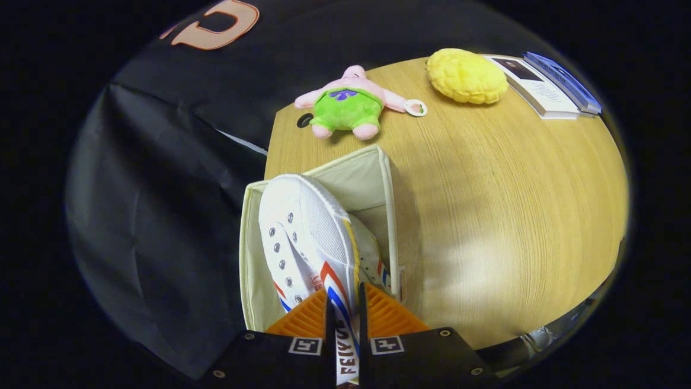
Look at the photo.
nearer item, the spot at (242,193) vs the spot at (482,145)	The spot at (482,145).
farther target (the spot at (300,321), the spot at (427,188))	The spot at (427,188).
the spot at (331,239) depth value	133 mm.
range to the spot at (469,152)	290 mm.
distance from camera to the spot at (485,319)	183 mm.
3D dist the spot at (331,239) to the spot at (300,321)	68 mm.
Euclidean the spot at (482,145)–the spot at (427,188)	144 mm.
